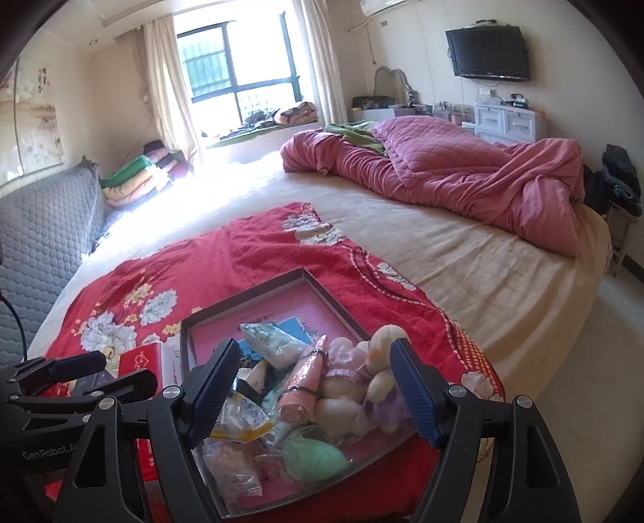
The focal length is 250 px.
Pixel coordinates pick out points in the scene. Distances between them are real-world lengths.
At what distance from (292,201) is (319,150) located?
0.30 metres

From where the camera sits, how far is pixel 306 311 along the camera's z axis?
366 millimetres

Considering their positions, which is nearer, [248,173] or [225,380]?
[225,380]

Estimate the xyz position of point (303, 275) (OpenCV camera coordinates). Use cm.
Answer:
(-2.4, 0.0, 41.5)

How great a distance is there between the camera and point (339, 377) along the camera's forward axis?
21.2 cm

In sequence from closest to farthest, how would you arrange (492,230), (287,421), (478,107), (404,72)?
1. (287,421)
2. (492,230)
3. (478,107)
4. (404,72)

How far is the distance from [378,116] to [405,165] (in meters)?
2.28

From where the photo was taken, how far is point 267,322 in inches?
14.21

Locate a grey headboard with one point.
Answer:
[44,225]

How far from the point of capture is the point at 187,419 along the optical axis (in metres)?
0.06

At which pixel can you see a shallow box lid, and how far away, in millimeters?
[242,300], 387 millimeters

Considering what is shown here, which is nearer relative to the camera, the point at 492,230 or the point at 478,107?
the point at 492,230

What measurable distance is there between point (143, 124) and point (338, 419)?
307.2 cm

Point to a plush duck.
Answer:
(378, 358)

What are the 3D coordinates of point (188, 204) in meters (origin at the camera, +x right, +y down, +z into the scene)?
(-0.633, -0.346, 1.068)

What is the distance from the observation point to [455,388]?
7.3 centimetres

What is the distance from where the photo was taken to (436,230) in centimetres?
49.3

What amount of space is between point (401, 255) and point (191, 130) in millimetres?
2594

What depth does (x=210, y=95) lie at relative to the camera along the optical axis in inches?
99.71

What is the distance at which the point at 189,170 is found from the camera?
218.6cm
